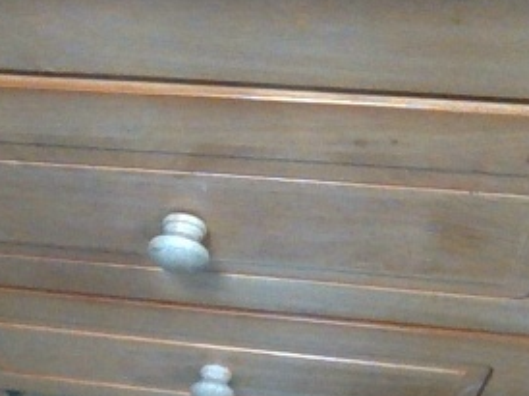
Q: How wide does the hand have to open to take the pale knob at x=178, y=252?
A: 1.9 cm
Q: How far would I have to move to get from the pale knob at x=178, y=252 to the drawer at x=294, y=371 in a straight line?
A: 14.9 cm
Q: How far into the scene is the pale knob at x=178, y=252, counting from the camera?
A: 30.6 cm
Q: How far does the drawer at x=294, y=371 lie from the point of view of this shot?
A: 42.9 cm
